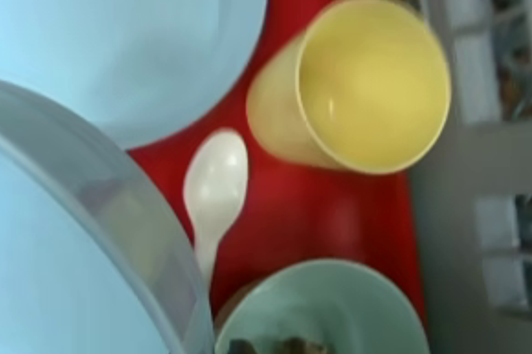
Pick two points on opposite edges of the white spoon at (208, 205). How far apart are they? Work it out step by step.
Actual size ≈ 3.0 cm
Endpoints: (184, 199), (239, 213)
Apparent size = √((239 − 184)² + (213 − 199)²) = 57 px
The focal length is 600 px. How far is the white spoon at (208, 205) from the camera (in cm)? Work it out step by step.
Depth = focal length × actual size / apparent size = 600 × 3.0 / 57 = 31.6 cm
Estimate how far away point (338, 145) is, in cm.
32.3
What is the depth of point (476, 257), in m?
0.307
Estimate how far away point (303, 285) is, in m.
0.306
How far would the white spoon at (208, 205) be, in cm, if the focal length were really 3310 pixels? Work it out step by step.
Depth = focal length × actual size / apparent size = 3310 × 3.0 / 57 = 174.2 cm
